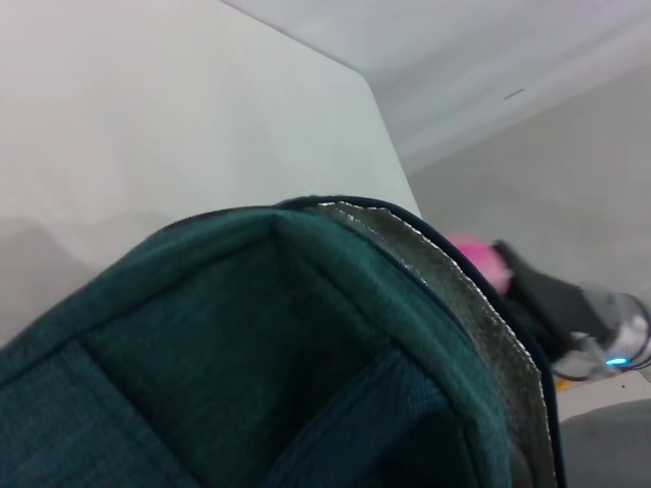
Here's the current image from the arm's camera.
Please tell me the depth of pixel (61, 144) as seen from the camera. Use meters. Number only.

0.325

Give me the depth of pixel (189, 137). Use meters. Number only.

0.432

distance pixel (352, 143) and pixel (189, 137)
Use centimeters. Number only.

32.4

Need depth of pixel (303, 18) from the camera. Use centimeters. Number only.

64.6

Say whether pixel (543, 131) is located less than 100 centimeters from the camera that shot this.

no

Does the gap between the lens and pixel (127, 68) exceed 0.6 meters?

no

